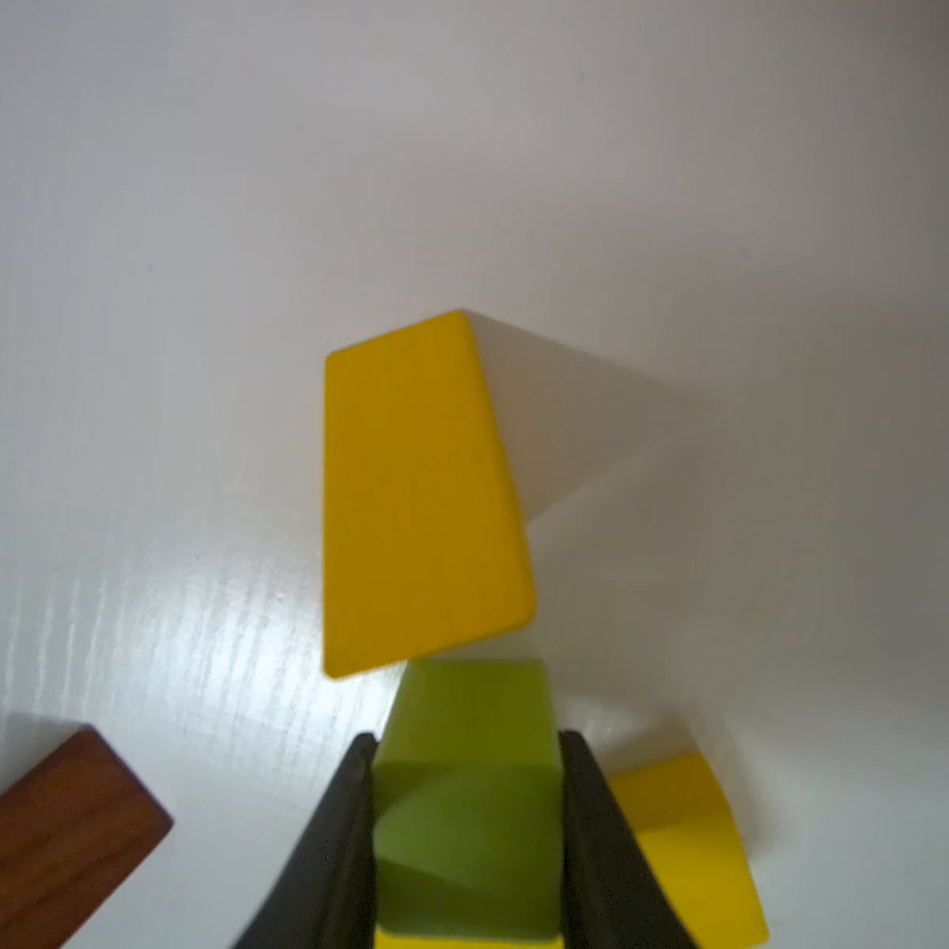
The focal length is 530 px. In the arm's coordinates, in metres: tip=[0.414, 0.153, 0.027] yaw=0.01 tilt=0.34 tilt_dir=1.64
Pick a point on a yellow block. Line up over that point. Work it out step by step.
Yellow block: at (419, 492)
Where the gripper would land: (464, 768)
Error right in the picture ≈ -0.007 m
Error up in the picture ≈ 0.048 m
Picture right, in the arm's axes = (cos(yaw), sin(yaw)) = (cos(0.01), sin(0.01)) = (1.000, 0.010)
Picture up, in the arm's axes = (-sin(yaw), cos(yaw)) = (-0.010, 1.000)
Move = error right * picture right + error up * picture up = -0.007 * (1.000, 0.010) + 0.048 * (-0.010, 1.000) = (-0.007, 0.048) m
New position = tip + move = (0.414, 0.153) + (-0.007, 0.048) = (0.407, 0.201) m
Distance to move = sqrt((-0.007)^2 + 0.048^2) = 0.049 m
Lined up before the move (within 0.02 m)? 0.049 >= 0.02, so no
